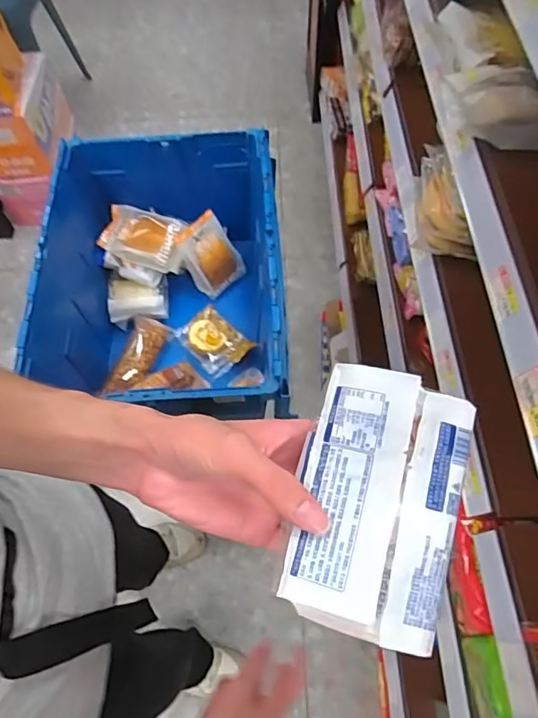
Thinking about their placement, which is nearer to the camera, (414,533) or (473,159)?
(414,533)

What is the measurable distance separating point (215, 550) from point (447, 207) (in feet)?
3.196

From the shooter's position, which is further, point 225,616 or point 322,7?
point 322,7

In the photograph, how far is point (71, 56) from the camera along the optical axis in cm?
203.0

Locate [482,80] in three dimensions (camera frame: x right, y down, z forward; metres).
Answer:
(0.257, -0.334, 0.609)

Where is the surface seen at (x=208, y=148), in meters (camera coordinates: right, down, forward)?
(-0.118, -0.412, 0.995)

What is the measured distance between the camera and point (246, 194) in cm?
111.1

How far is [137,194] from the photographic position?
3.469 feet

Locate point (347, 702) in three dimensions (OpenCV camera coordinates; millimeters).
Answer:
(176, 766, 1133)

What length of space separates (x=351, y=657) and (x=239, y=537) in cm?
106.7

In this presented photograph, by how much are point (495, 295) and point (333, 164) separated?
1.240 m

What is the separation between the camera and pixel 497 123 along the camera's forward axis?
0.619 meters

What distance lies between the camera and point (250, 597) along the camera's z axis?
123.5 cm

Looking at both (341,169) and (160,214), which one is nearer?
(160,214)

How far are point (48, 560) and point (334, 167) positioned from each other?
4.979 ft

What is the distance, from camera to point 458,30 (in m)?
0.692

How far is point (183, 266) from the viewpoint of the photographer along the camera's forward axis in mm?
1112

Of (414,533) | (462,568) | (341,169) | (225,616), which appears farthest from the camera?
(341,169)

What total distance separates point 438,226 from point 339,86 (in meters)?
1.155

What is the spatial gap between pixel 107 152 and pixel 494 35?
0.707 metres

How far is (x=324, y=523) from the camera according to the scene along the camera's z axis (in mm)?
263

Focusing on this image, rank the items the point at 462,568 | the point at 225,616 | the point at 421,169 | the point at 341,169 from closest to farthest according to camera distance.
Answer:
the point at 462,568 → the point at 421,169 → the point at 225,616 → the point at 341,169

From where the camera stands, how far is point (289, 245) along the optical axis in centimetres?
165.5
